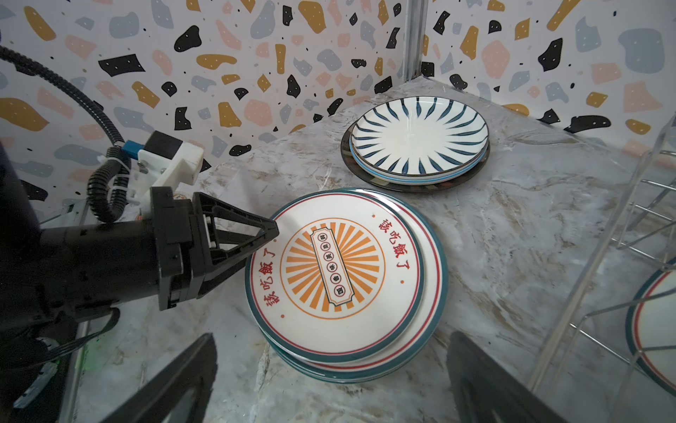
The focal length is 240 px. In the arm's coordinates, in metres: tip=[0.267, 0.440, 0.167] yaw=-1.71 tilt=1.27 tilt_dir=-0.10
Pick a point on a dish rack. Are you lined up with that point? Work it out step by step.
Dish rack: pixel (550, 350)
Where the gripper would land, going straight down: (355, 408)
Gap right in the picture ≈ 0.171 m
Gap up in the picture ≈ 0.032 m
Picture right, in the arm's axes = (cos(yaw), sin(yaw)) = (cos(-1.71), sin(-1.71)) = (-0.139, -0.990)
Picture up, in the arm's axes = (-sin(yaw), cos(yaw)) = (0.990, -0.139)
Move = gap right × picture right + gap up × picture up = 0.171 × (-0.139, -0.990) + 0.032 × (0.990, -0.139) = (0.008, -0.174) m
Target = tip + move = (0.267, 0.440) + (0.008, -0.174) = (0.275, 0.266) m
Distance to move = √(0.008² + (-0.174)²) = 0.174 m
Lined up (within 0.02 m)? 0.174 ≥ 0.02, so no
